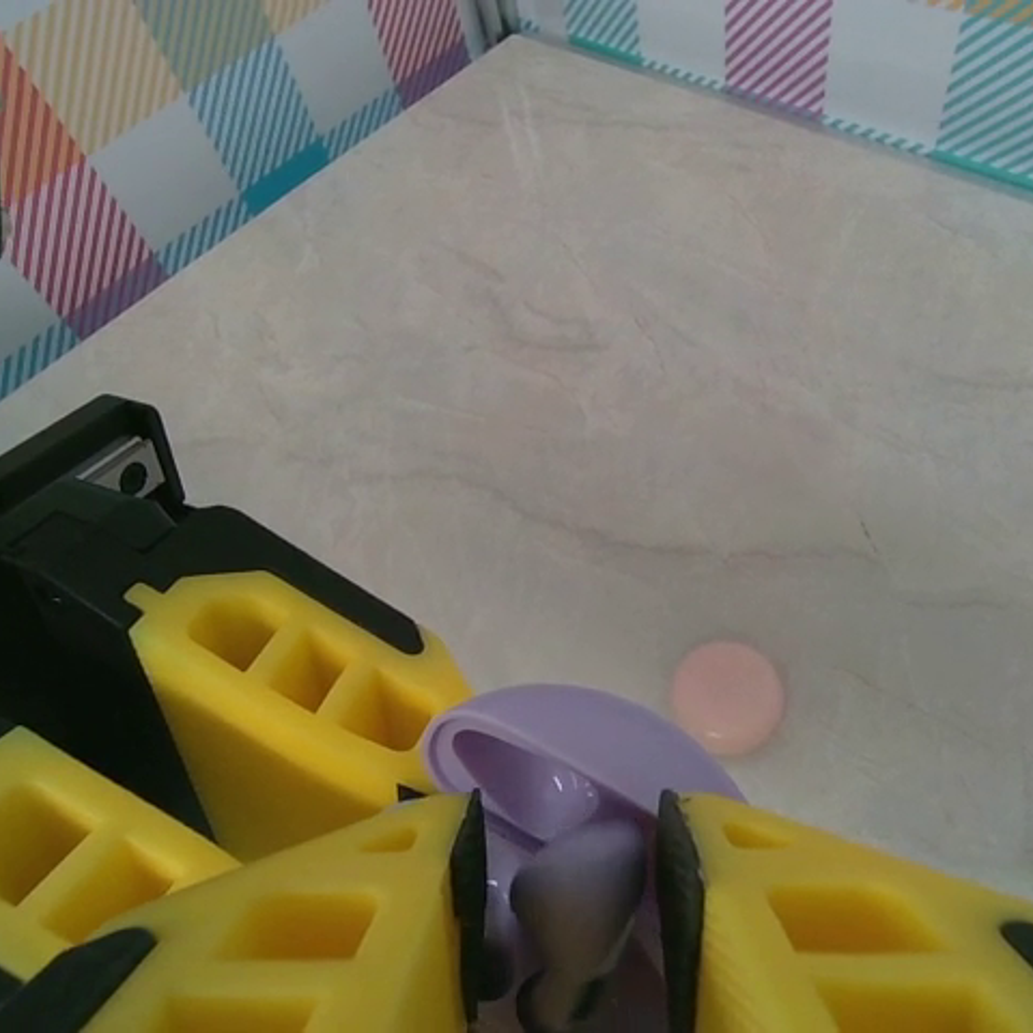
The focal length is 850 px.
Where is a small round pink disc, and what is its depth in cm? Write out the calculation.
Location: (726, 687)
Opposite edges: (687, 655), (769, 738)
Size in pixels = √((769 - 687)² + (738 - 655)²) = 117 px
Real size ≈ 4.8 cm
Depth = focal length × real size / size in pixels = 850 × 4.8 / 117 = 34.9 cm
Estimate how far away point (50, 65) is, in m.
0.557
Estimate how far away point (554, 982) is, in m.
0.094
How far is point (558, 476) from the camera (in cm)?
45.9
